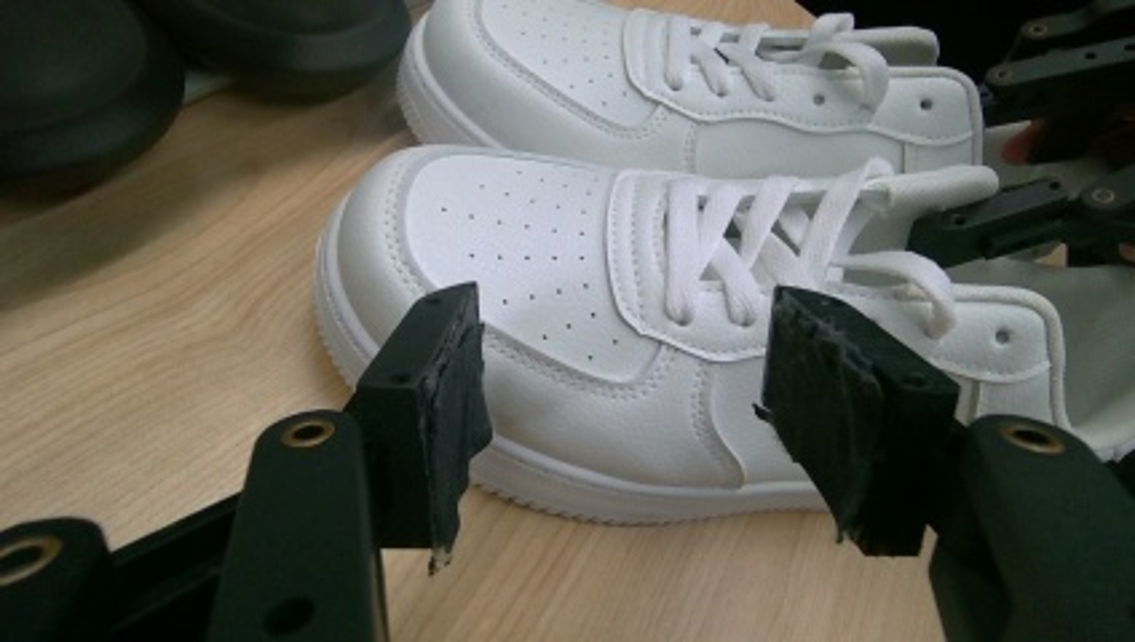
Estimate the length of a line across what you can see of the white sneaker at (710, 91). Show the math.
Physical size ≈ 20.2 cm
Edge pixels: (400, 72), (977, 108)
Apparent size = sqrt((977 - 400)^2 + (108 - 72)^2) = 578 px
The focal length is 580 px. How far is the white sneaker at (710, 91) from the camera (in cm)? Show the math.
Depth = focal length * physical size / apparent size = 580 * 20.2 / 578 = 20.3 cm
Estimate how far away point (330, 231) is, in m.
0.156
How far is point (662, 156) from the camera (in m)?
0.202
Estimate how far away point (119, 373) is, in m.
0.156
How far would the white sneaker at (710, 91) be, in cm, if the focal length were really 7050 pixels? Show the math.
Depth = focal length * physical size / apparent size = 7050 * 20.2 / 578 = 246.4 cm
